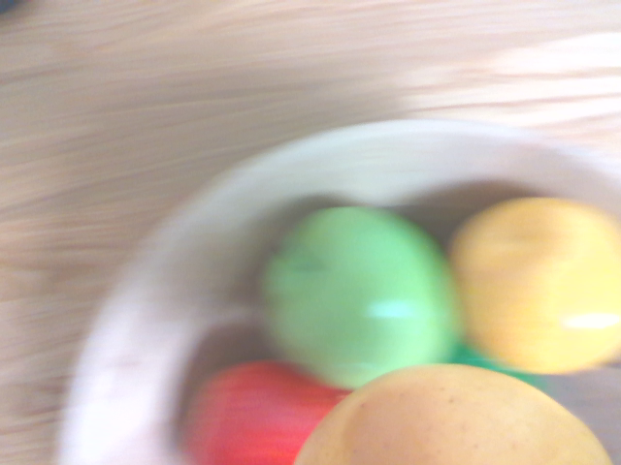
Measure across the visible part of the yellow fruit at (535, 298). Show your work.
Actual span: about 6.9 cm
Opposite edges: (535, 199), (535, 372)
Apparent span = 372 - 199 = 173 px
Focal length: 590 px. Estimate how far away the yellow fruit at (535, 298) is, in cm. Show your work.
Distance = focal length * actual span / apparent span = 590 * 6.9 / 173 = 23.5 cm
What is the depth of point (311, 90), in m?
0.372
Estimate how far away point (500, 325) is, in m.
0.223
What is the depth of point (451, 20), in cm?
36.7
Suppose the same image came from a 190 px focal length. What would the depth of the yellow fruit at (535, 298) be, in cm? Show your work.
Distance = focal length * actual span / apparent span = 190 * 6.9 / 173 = 7.6 cm
